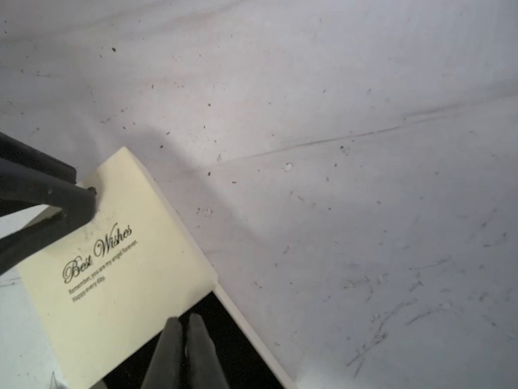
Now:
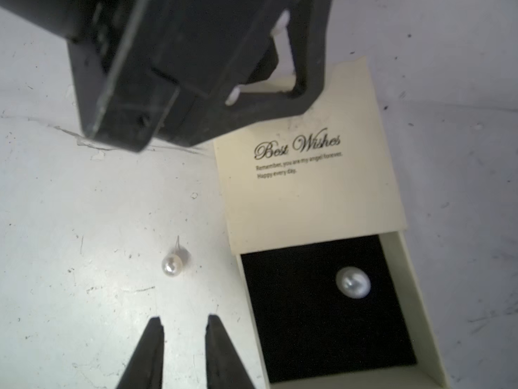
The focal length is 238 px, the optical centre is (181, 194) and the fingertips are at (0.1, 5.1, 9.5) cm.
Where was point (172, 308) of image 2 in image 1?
out of view
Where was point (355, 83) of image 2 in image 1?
[125, 171]
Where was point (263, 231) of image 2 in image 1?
[95, 357]
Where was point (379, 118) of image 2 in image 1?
[155, 193]
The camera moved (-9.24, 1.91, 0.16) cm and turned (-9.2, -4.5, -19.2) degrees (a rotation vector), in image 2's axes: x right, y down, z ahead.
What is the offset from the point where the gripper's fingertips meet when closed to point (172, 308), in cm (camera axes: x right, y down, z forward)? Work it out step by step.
Same point in image 1: out of view, so can't triangulate
Depth ≈ 15.7 cm
Right of the camera ≈ -0.6 cm
Down from the camera ≈ 7.0 cm
Offset = (right, down, depth) - fingertips = (-0.6, 7.0, 15.7) - (0.1, 5.1, 9.5) = (-0.7, 1.9, 6.2) cm
If I closed now, would that point be between the fingertips? no
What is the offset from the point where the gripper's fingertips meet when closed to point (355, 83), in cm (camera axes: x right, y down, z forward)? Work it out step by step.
Same point in image 1: (125, 171)
Lens distortion: small
Without the rotation = (125, 171) rotated by (9.2, 4.5, 19.2) degrees = (160, 118)
Shift in x = 160 - 355 = -195 px
Pixels from centre = 160 - 181 = -21 px
Depth = (focal length · move right - pixels from centre · move ahead) / shift = (238 · (-9.24) - (-21) · 0.16) / (-195) = (-2199.12 - (-3.36)) / (-195) = -2195.76 / (-195) = 11.3 cm
Right of the camera ≈ 8.3 cm
Down from the camera ≈ -4.9 cm
Offset = (right, down, depth) - fingertips = (8.3, -4.9, 11.3) - (0.1, 5.1, 9.5) = (8.2, -10.0, 1.8) cm
If I closed now, would that point be between the fingertips? no
